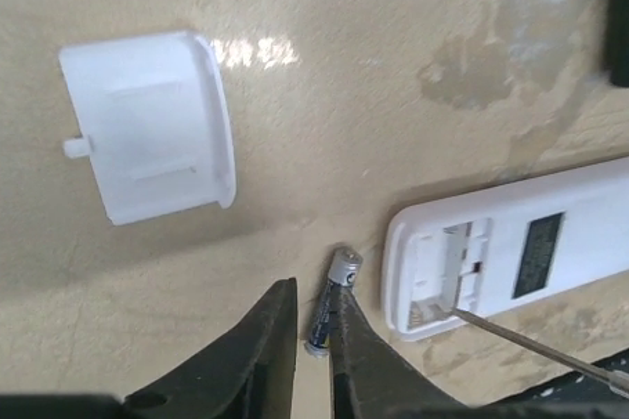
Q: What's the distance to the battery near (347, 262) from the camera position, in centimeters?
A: 18.6 cm.
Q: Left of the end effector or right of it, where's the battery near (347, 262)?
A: Right.
